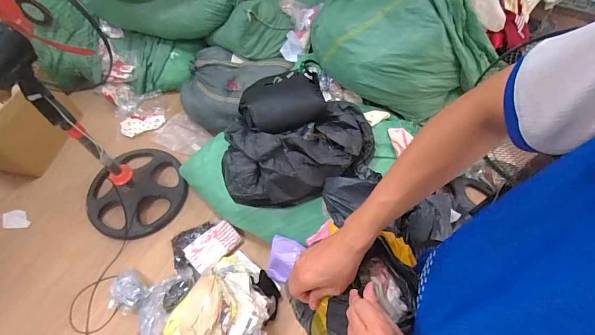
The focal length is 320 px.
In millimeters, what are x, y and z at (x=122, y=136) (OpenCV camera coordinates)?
(-949, -169, 1766)

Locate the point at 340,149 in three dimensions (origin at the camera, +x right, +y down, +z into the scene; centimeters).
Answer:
(16.5, -6.8, 123.8)

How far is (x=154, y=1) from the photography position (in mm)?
1610

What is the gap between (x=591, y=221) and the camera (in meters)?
0.226

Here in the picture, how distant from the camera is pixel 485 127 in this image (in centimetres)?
38.9

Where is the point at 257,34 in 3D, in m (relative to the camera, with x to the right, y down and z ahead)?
(-0.193, -0.648, 1.586)

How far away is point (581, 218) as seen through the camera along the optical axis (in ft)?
0.767

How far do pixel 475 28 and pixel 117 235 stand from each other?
1.702 metres

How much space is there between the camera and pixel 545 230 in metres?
0.260

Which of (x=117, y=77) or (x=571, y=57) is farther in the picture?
(x=117, y=77)

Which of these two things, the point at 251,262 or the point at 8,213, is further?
the point at 8,213

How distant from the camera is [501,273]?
0.965 feet

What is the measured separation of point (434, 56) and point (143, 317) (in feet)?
4.975

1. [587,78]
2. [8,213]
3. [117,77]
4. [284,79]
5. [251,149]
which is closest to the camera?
[587,78]

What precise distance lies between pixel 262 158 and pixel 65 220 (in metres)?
1.023

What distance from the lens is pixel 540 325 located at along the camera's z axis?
0.821 feet

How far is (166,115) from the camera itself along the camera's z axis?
5.844 feet

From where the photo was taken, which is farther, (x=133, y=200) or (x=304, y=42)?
(x=304, y=42)

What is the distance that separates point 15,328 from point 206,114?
3.877ft

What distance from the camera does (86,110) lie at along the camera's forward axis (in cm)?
173.7

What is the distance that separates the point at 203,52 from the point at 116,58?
0.496 metres

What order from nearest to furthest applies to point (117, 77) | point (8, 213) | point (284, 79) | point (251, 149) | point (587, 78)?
1. point (587, 78)
2. point (251, 149)
3. point (284, 79)
4. point (8, 213)
5. point (117, 77)

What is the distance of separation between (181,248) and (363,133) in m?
0.896
